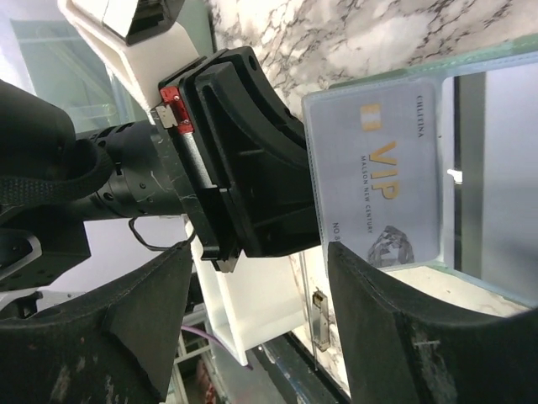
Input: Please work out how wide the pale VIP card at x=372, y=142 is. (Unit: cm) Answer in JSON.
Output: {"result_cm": 5.5}
